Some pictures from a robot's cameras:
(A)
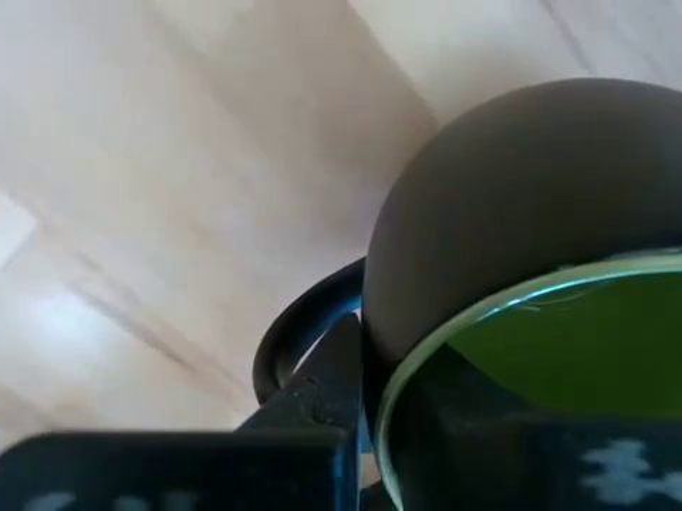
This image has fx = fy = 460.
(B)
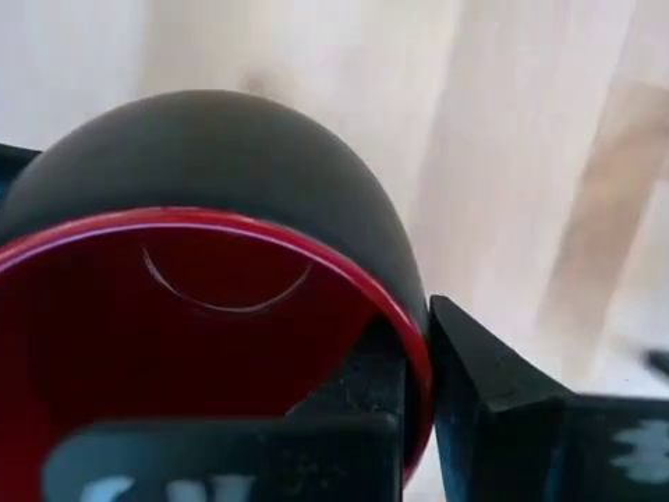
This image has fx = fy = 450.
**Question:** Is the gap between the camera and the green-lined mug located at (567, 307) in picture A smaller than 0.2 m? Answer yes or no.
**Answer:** yes

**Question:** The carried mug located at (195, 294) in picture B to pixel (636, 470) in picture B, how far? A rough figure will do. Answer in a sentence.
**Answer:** Pixel (636, 470) in picture B lies at a distance from the carried mug located at (195, 294) in picture B of about 0.14 m.

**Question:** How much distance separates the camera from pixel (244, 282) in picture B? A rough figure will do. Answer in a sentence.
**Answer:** Pixel (244, 282) in picture B appears at a camera distance of 0.15 m.

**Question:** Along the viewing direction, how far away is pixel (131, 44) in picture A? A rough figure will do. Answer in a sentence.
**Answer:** Relative to the camera, pixel (131, 44) in picture A sits at a depth of 0.15 m.

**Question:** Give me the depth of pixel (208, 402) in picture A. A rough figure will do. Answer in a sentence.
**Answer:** Judging by eye, pixel (208, 402) in picture A is 0.23 m from the camera.

